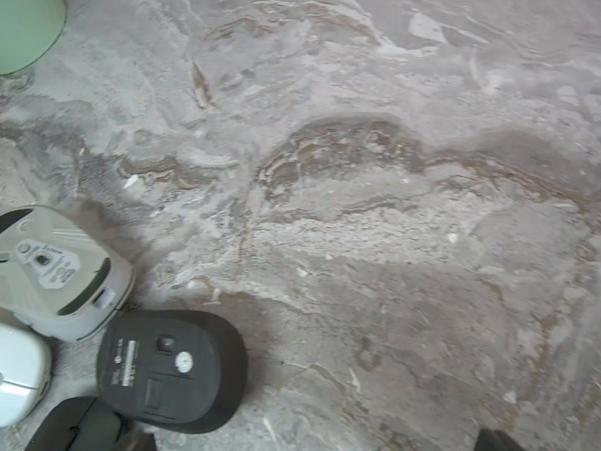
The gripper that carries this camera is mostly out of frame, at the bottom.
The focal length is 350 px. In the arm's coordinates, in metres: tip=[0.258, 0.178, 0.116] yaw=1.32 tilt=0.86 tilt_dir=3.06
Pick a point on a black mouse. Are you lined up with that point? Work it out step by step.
Black mouse: at (82, 428)
Where the gripper would land, going straight down: (357, 425)
Offset right in the image ≈ -0.154 m
Offset up in the image ≈ -0.004 m
Image right, in the arm's axes = (cos(yaw), sin(yaw)) = (cos(1.32), sin(1.32)) = (0.248, 0.969)
Image up, in the arm's axes = (-sin(yaw), cos(yaw)) = (-0.969, 0.248)
Move = offset right × image right + offset up × image up = -0.154 × (0.248, 0.969) + (-0.004) × (-0.969, 0.248) = (-0.034, -0.150) m
Target = tip + move = (0.258, 0.178) + (-0.034, -0.150) = (0.224, 0.028) m
Length of the move = √((-0.034)² + (-0.150)²) = 0.154 m
Lined up (within 0.02 m)? 0.154 ≥ 0.02, so no
